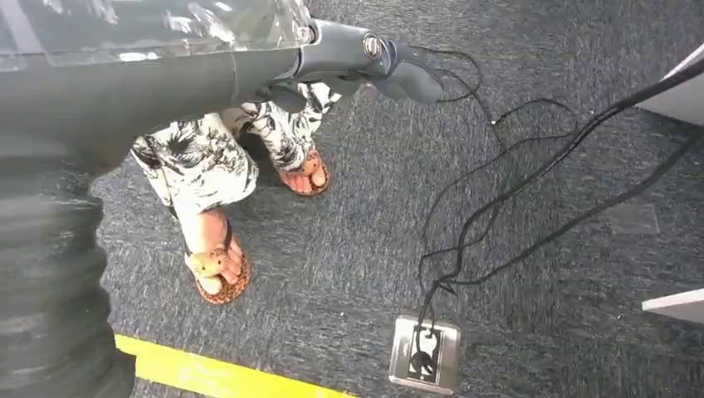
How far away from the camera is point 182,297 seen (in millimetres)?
698

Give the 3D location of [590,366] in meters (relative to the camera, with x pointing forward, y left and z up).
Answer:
(0.619, -0.411, -0.295)

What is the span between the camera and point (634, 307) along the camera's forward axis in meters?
0.647

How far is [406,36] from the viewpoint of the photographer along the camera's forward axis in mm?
868

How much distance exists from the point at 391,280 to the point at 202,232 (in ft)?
1.148

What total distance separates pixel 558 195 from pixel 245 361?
693mm

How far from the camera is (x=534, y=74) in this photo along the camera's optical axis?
817mm

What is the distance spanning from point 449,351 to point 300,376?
0.272 meters

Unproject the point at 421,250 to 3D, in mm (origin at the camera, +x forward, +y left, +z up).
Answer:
(701, -126, -101)

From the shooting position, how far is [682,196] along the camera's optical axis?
2.326 ft

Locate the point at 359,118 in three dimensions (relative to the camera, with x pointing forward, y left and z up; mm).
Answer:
(804, -4, 184)

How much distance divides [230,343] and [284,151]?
0.376 metres

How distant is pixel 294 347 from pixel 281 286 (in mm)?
116

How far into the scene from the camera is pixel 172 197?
20.87 inches

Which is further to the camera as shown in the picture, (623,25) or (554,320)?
(623,25)

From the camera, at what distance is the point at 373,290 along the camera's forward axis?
2.235 feet

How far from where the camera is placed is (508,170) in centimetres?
74.5

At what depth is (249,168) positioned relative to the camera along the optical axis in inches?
21.10

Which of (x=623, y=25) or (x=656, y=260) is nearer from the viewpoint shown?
(x=656, y=260)

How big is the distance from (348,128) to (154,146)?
0.431 metres
